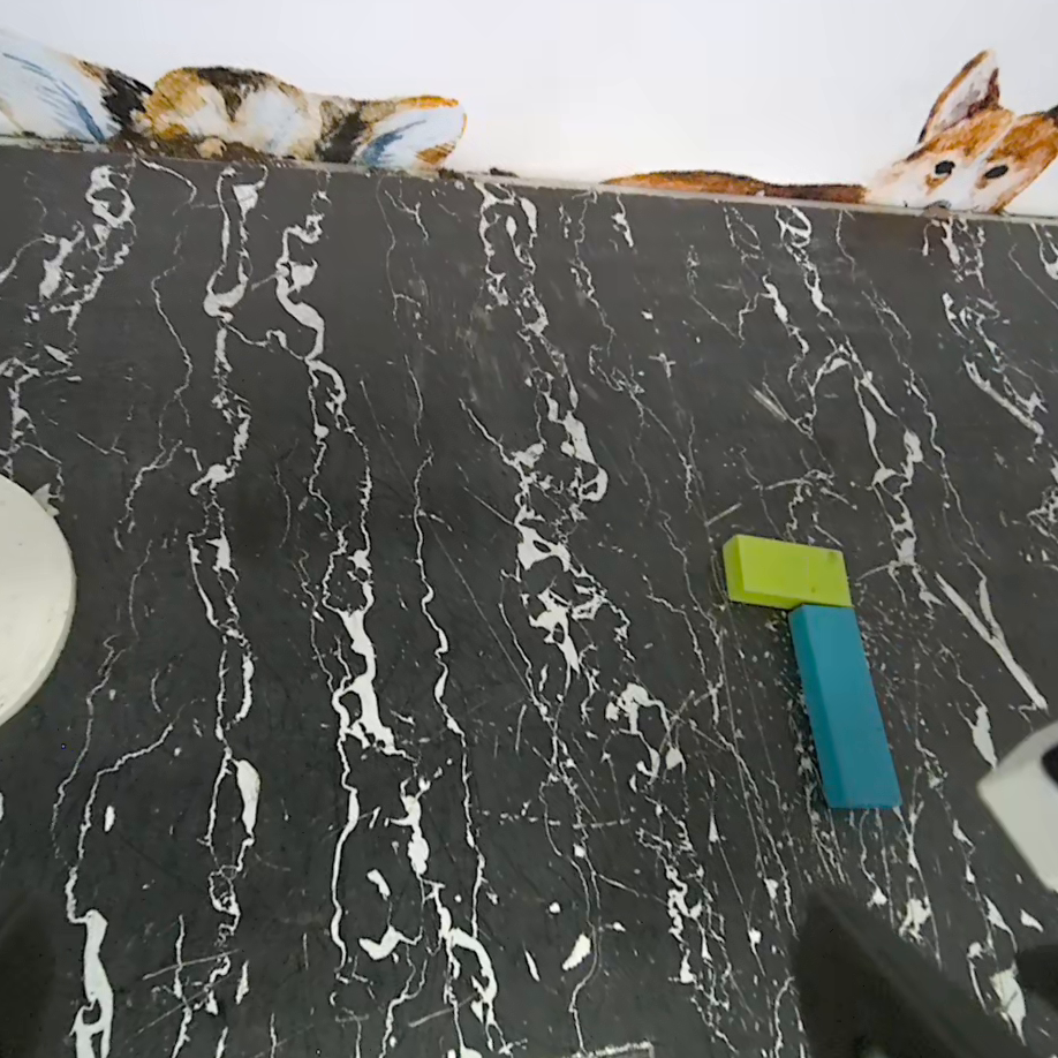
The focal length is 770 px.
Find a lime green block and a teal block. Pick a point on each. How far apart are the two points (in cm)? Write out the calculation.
Lime green block: pixel (776, 575), depth: about 39.1 cm
Teal block: pixel (830, 642), depth: about 37.7 cm
Difference in the image plane: about 3.6 cm
Depth difference = 39.1 - 37.7 = 1.4 cm
Straight-line distance = sqrt(difference in the image plane^2 + depth difference^2) = sqrt(3.6^2 + 1.4^2) = 3.9 cm
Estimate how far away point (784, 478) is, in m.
0.436
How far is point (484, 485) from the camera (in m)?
0.400
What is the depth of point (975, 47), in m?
0.482
